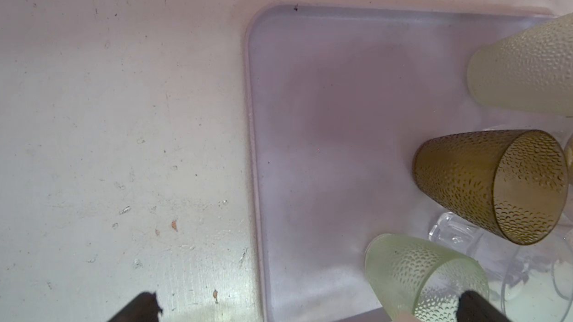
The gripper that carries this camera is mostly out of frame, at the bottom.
<question>What is the current distance between the fingertips and the tray at (321, 151)?</question>
<answer>17.5 cm</answer>
